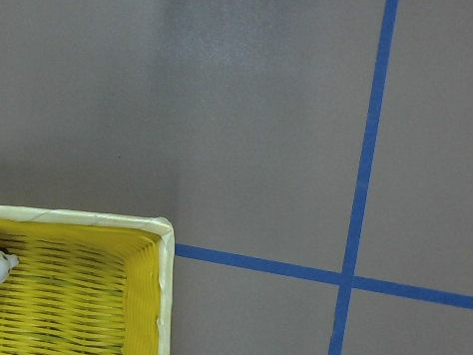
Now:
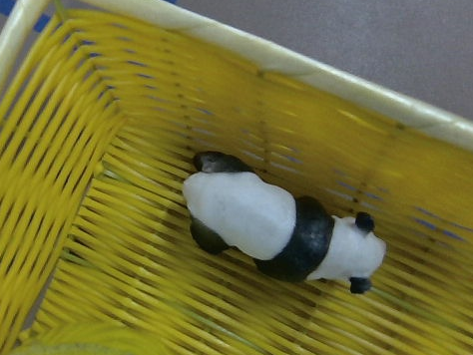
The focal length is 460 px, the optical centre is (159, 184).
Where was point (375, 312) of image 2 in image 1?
[39, 289]
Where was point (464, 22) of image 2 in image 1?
[54, 111]
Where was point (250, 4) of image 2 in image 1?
out of view
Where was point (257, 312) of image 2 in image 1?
out of view
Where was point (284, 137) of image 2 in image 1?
out of view
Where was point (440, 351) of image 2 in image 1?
[73, 299]
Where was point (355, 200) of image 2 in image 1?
[7, 236]
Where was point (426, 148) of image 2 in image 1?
out of view
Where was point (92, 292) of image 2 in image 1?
out of view
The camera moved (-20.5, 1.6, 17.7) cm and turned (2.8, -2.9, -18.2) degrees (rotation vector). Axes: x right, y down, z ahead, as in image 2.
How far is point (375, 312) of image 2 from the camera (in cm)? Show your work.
Same point in image 1: (39, 289)
Lens distortion: small
Without the rotation = (39, 289) rotated by (-2.8, 2.9, 18.2) degrees = (32, 272)
Shift in x = 32 - 375 = -343 px
Pixels from centre = 32 - 159 = -127 px
Depth = (focal length * move right - pixels from centre * move ahead) / shift = (460 * (-20.5) - (-127) * 17.7) / (-343) = (-9430 - (-2247.9)) / (-343) = -7182.1 / (-343) = 20.9 cm
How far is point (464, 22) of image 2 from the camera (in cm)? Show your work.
Same point in image 1: (54, 111)
Lens distortion: small
Without the rotation = (54, 111) rotated by (-2.8, 2.9, 18.2) degrees = (103, 109)
Shift in x = 103 - 464 = -361 px
Pixels from centre = 103 - 159 = -56 px
Depth = (focal length * move right - pixels from centre * move ahead) / shift = (460 * (-20.5) - (-56) * 17.7) / (-361) = (-9430 - (-991.2)) / (-361) = -8438.8 / (-361) = 23.4 cm
